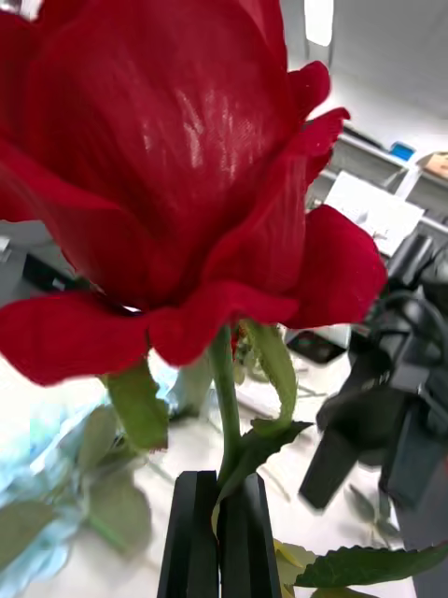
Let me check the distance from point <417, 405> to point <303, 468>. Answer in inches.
17.8 inches
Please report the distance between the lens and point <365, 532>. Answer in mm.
556 millimetres
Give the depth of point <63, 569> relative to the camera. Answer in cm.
35.6 centimetres
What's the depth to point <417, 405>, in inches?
9.2 inches
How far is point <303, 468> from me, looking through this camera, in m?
0.626 metres
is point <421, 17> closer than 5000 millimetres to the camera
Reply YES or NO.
YES
